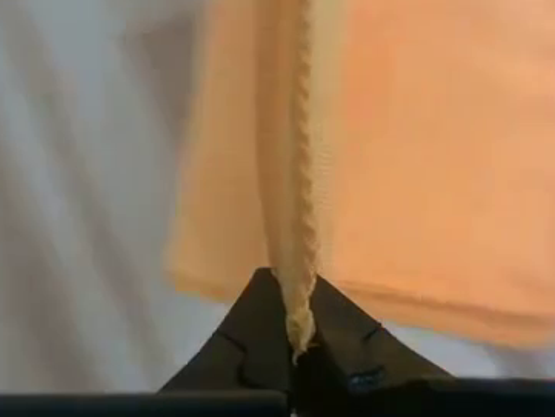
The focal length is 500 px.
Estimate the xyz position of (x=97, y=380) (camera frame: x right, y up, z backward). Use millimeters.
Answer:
(-67, -64, -181)

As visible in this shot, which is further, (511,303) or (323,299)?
(511,303)

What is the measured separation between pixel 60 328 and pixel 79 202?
4.7 cm

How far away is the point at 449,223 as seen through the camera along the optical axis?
224 mm

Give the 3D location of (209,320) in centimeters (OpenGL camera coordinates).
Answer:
(-2.7, -4.4, -19.4)

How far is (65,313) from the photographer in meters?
0.179

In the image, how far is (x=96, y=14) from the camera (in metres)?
0.188

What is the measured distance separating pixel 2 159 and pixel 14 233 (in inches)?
1.10

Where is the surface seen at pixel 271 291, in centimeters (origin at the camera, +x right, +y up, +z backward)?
(-0.1, -1.5, -9.2)

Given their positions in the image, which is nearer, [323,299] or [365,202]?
[323,299]

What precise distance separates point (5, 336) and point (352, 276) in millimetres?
137

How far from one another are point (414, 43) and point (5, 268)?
0.193 meters

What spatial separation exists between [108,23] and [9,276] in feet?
0.340

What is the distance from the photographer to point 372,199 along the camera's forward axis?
217 mm

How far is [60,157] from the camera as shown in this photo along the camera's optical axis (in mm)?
182

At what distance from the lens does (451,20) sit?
231 millimetres

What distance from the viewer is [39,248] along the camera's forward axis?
0.584ft

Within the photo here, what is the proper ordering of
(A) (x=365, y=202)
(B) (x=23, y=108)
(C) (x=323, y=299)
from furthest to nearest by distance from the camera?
(A) (x=365, y=202)
(B) (x=23, y=108)
(C) (x=323, y=299)

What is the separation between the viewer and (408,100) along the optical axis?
22.3 centimetres

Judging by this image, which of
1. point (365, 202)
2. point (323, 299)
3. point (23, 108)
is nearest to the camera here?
point (323, 299)

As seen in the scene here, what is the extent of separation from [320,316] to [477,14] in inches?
7.99

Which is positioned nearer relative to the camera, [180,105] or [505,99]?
[180,105]

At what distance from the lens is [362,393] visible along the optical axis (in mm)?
60
